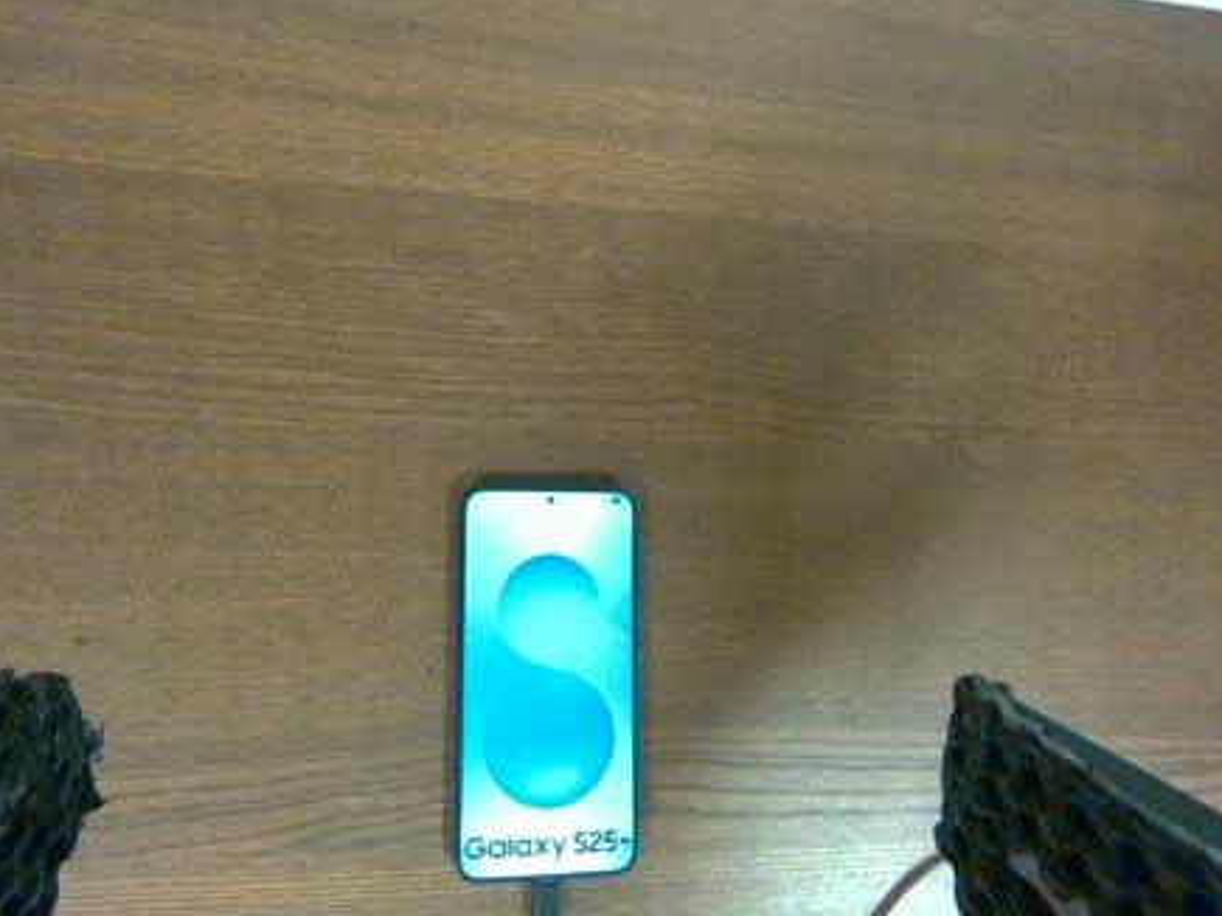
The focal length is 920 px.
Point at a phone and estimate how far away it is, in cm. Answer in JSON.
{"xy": [546, 715], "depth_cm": 37.5}
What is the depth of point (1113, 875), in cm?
7.5
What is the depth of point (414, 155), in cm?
40.3
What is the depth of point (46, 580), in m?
0.351
